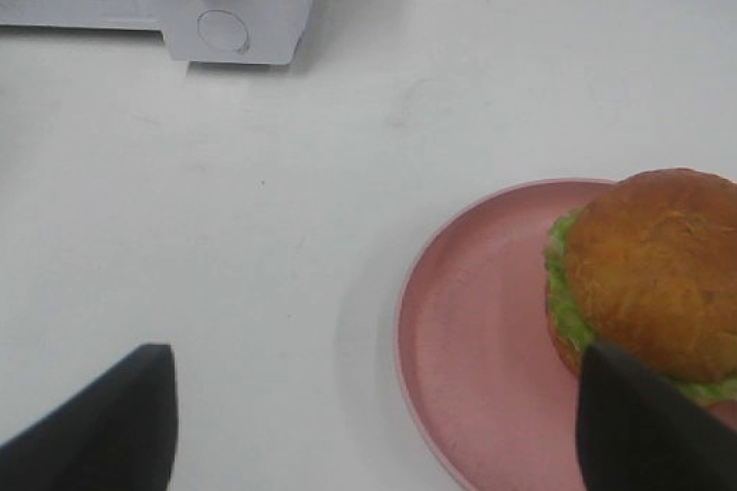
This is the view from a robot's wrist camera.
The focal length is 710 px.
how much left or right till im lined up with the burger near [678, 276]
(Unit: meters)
0.133 right
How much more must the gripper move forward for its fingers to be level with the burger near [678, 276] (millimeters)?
174
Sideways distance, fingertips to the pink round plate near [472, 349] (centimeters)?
5.5 right
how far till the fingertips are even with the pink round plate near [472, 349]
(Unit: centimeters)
22.7
